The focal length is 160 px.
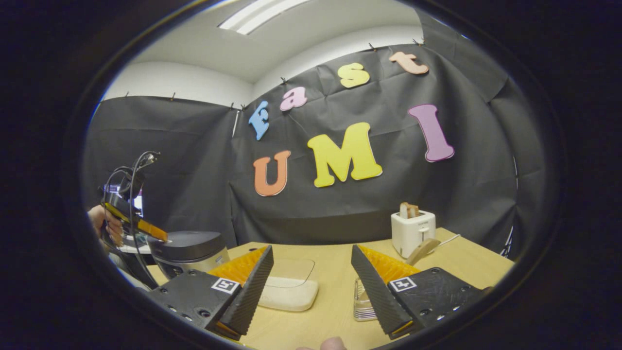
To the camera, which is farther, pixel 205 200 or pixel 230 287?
pixel 205 200

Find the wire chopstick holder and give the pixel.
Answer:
[362,302]

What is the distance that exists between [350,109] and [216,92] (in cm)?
200.9

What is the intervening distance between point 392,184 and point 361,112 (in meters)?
0.45

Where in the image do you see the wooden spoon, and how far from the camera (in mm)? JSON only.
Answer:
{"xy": [422, 251], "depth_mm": 210}

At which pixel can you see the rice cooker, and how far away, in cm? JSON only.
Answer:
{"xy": [189, 248], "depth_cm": 24.7}

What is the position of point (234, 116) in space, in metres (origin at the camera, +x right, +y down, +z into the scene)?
(-0.758, -0.849, 1.364)

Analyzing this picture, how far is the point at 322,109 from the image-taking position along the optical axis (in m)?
0.86

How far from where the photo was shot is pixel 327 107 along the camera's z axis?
83.9 centimetres

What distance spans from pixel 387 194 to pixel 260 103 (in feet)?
4.36

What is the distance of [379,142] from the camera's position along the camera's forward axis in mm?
662

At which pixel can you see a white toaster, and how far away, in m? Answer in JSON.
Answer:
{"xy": [412, 231], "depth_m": 0.401}

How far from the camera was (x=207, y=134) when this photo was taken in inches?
43.04

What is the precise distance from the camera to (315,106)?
2.922ft

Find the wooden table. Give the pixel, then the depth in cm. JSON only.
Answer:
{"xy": [320, 257], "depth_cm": 63.0}

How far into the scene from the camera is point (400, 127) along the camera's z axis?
603 mm

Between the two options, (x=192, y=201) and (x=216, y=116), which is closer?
(x=192, y=201)

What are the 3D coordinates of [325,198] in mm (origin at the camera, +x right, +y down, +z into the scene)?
(88, 49, 800)

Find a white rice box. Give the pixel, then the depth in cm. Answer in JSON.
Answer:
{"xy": [290, 293], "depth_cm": 28.6}

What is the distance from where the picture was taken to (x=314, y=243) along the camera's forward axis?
0.83 metres

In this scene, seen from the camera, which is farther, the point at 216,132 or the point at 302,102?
the point at 216,132

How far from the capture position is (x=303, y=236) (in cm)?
86.5

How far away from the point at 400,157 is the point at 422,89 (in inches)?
18.91
